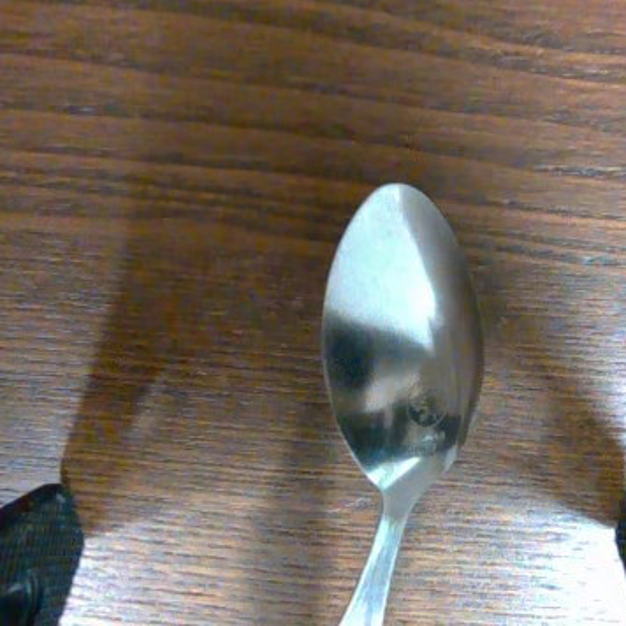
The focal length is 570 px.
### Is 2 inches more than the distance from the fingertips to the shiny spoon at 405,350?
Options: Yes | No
Yes

